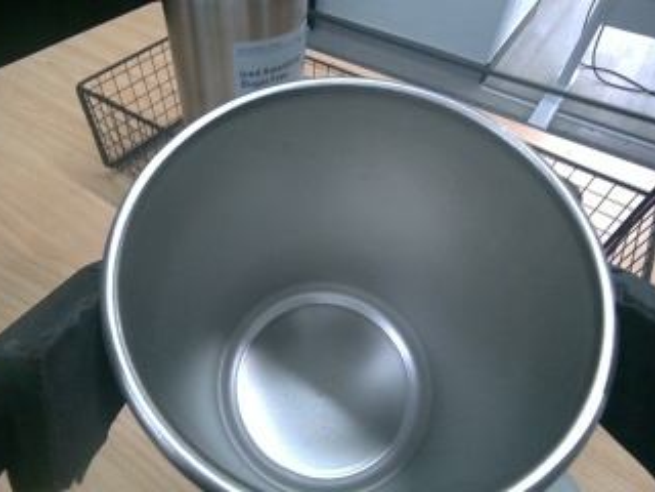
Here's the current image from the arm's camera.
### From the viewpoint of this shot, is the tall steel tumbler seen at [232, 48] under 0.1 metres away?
Nope

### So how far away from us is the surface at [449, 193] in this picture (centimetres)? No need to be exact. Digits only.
10

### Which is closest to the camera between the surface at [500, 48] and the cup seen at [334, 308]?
cup seen at [334, 308]

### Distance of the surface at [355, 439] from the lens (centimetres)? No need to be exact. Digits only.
11

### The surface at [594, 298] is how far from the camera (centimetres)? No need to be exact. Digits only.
7

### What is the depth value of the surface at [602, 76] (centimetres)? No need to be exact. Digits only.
189

